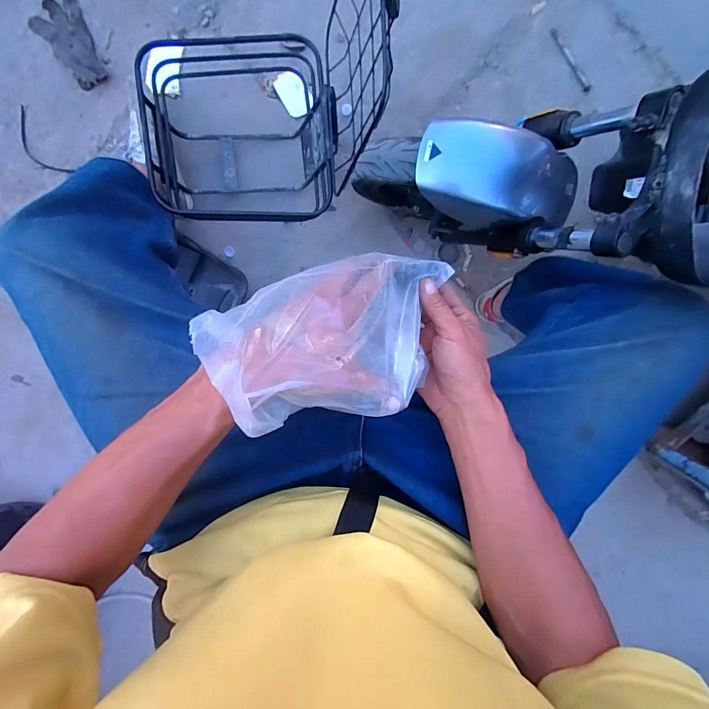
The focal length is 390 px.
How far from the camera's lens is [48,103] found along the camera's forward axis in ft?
2.668

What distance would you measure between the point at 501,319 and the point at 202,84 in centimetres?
80.9

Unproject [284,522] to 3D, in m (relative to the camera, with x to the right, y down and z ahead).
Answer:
(-0.064, 0.154, 0.355)

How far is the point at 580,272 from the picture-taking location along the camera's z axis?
68.2 cm

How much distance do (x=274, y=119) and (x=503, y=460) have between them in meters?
0.812

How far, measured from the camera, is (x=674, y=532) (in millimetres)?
1026

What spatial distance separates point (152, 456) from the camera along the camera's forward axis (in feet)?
0.960

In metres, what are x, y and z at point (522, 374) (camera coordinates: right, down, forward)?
(0.188, 0.023, 0.435)

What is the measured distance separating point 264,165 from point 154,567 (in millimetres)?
761

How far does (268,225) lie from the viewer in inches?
34.43

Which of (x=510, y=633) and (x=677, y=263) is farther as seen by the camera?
(x=677, y=263)

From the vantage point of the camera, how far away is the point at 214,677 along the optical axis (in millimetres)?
205

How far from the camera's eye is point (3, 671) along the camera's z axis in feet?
0.664

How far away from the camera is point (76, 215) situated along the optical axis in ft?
1.561

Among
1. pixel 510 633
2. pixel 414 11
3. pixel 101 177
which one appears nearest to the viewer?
pixel 510 633

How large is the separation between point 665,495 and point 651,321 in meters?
0.859

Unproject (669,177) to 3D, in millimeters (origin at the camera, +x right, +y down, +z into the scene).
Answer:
(296, -167, 367)

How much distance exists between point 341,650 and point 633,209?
20.34 inches

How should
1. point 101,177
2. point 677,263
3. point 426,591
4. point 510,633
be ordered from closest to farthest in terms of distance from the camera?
point 426,591, point 510,633, point 677,263, point 101,177

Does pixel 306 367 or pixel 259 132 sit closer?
pixel 306 367

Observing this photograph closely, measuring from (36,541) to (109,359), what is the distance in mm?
190

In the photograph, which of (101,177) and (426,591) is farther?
(101,177)

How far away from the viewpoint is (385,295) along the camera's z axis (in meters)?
0.356
